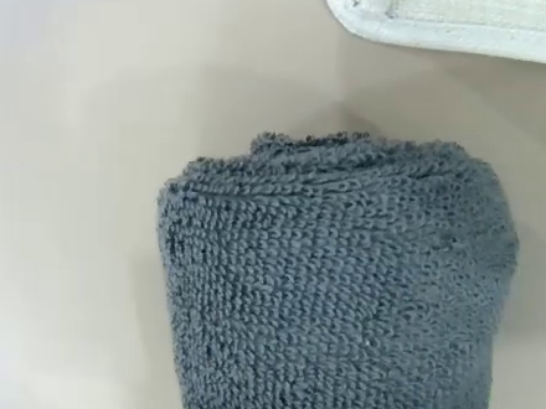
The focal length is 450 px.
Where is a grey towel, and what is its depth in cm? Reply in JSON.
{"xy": [340, 264], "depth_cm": 7.7}
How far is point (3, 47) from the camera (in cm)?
12.0
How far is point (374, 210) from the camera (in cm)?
7.7
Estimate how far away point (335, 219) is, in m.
0.076
